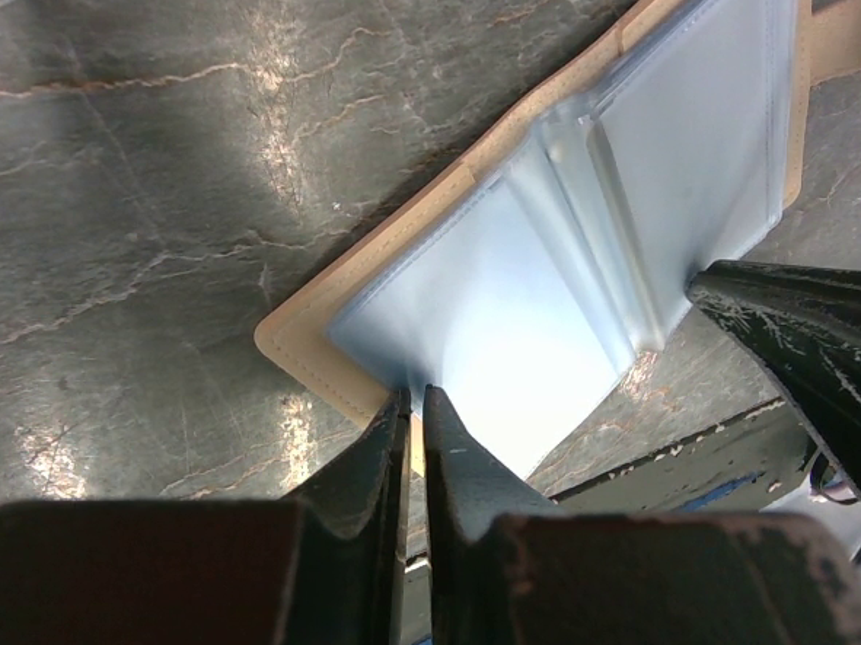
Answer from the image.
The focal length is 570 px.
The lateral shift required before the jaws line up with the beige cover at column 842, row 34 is 11.8 cm right.
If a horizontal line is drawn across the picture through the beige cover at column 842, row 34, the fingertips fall below it.
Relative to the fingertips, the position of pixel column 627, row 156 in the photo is higher.
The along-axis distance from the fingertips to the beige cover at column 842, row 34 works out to 8.0 cm.
